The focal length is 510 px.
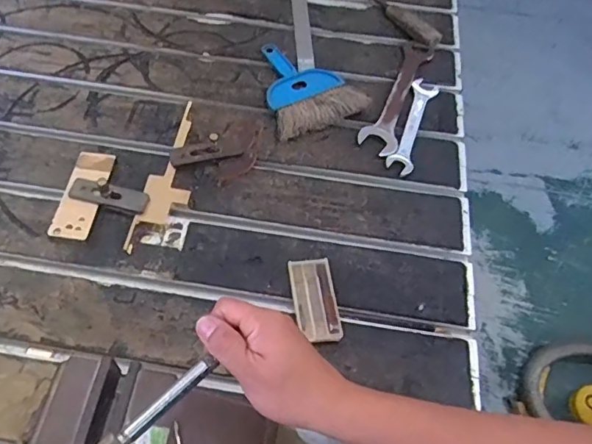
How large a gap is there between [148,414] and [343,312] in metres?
0.300

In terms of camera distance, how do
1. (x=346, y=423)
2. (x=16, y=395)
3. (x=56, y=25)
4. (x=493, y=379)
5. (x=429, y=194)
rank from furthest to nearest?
1. (x=493, y=379)
2. (x=56, y=25)
3. (x=429, y=194)
4. (x=16, y=395)
5. (x=346, y=423)

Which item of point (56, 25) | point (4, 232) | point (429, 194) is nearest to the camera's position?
point (4, 232)

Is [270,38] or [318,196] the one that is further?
[270,38]

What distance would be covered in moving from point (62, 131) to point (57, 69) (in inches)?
4.80

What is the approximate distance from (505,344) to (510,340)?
0.020 metres

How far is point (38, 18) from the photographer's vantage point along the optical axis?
80.6 centimetres

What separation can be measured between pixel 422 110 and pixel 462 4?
1569 millimetres

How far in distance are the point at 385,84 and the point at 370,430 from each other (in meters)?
0.581

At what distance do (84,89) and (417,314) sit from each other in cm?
56.3

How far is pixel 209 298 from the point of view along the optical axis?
581 mm

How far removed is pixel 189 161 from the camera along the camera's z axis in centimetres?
67.3

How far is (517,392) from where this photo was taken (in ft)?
4.300

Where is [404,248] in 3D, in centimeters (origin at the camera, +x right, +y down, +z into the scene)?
(13.4, 3.4, 64.5)

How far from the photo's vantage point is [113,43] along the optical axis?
79.2 cm

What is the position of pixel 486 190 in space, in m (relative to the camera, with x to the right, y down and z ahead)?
(0.600, -0.101, 1.648)

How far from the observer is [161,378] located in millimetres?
431

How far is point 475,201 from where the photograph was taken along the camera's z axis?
1.610 m

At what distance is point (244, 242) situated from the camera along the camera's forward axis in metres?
0.622

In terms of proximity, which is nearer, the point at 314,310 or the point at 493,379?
the point at 314,310

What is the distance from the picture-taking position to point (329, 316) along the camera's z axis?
1.889 feet

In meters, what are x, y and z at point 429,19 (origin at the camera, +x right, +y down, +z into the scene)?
(0.221, -0.338, 0.862)

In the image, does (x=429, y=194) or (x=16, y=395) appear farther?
(x=429, y=194)
